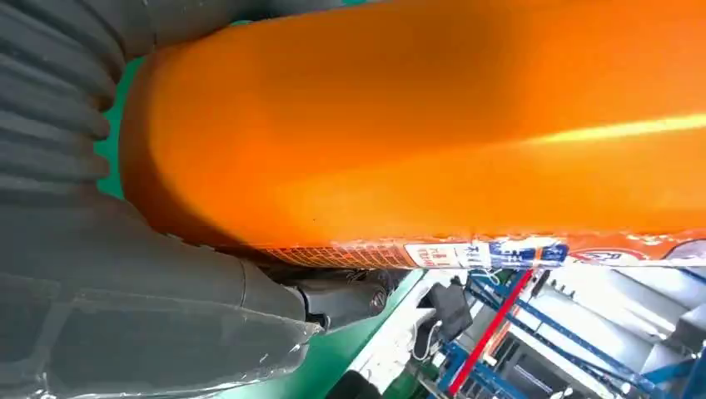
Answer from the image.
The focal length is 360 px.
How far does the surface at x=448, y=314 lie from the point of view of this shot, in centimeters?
The depth is 98.2 centimeters.
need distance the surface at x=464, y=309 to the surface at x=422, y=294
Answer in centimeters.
I'd say 15.0 centimeters.
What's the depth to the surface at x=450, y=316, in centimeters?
Depth: 98.6 centimeters.
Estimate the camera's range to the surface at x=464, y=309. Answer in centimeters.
Approximately 100.5 centimeters.
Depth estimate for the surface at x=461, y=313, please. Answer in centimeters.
Close to 100.1 centimeters.
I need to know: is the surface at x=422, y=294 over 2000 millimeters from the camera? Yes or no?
No.
